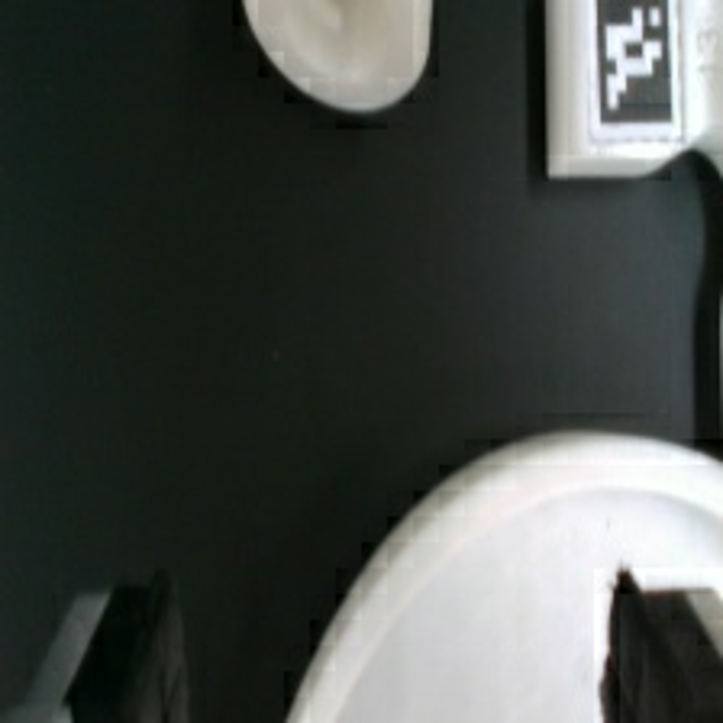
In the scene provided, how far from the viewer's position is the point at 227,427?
140mm

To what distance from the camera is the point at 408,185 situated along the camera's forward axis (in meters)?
0.144

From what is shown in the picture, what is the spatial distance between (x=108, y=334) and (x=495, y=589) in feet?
0.370

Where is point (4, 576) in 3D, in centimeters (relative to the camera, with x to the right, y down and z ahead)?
(-9.8, 3.4, 13.8)

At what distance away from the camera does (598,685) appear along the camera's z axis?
0.466ft

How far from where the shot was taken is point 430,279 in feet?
0.472

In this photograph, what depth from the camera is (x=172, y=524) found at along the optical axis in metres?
0.139

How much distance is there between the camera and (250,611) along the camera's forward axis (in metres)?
0.140

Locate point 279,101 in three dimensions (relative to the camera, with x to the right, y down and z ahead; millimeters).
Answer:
(-24, -40, 142)

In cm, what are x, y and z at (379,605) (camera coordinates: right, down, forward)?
(0.3, 3.8, 13.7)

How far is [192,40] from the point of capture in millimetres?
141

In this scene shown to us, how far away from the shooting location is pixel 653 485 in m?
0.135

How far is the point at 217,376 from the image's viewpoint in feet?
0.459

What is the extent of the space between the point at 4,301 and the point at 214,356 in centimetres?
5.6

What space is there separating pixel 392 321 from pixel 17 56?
11.0 cm

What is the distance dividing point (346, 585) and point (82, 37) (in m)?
0.111

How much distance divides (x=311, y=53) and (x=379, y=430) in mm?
59

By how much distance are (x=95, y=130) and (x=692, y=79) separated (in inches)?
6.45
